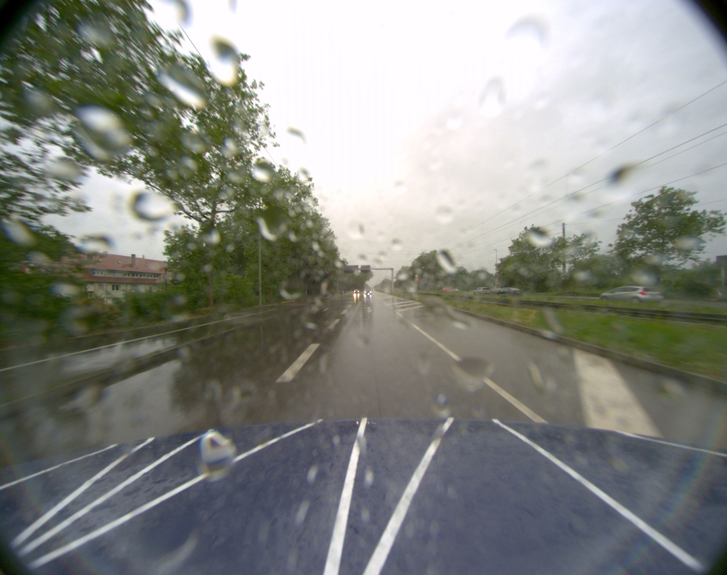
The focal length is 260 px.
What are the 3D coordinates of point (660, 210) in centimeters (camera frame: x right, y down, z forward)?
(3002, -802, 2590)

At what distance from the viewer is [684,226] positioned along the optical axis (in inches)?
980

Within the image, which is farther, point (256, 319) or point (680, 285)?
point (680, 285)

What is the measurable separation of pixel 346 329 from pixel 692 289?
34465 millimetres

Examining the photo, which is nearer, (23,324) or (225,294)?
(23,324)

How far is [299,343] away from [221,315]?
31.9 ft

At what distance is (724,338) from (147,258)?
295 ft

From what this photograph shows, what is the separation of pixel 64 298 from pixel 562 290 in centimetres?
5457

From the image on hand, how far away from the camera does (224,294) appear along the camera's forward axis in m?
20.2

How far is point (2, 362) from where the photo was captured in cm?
570

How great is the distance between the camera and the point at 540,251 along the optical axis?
49258 millimetres

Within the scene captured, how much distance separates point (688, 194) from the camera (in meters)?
23.9

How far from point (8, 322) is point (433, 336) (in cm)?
1232

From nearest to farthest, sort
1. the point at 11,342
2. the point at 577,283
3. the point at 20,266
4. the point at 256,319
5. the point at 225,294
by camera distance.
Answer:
the point at 11,342, the point at 20,266, the point at 256,319, the point at 225,294, the point at 577,283

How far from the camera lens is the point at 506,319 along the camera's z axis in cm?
1003

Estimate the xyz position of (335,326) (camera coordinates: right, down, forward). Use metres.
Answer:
(-1.34, 1.60, 11.45)

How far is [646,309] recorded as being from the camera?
1291cm

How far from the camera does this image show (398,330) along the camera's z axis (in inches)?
385

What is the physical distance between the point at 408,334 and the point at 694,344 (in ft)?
20.4

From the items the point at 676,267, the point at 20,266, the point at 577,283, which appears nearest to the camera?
the point at 20,266

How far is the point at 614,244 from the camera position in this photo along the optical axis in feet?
102

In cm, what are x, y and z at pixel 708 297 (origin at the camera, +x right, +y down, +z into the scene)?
(3108, 63, 2307)
